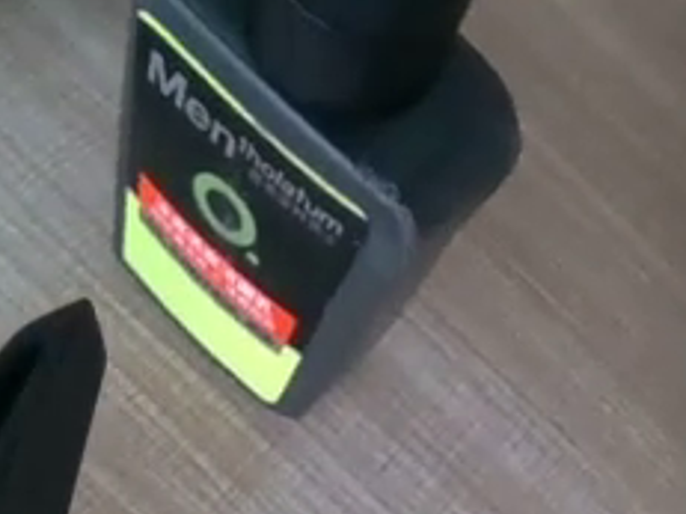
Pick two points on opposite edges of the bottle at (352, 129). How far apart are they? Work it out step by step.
Actual size ≈ 7.6 cm
Opposite edges: (123, 129), (515, 129)
Apparent size = 515 − 123 = 392 px
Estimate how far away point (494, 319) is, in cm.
27.7
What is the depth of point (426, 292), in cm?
27.2
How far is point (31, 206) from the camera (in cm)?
24.4
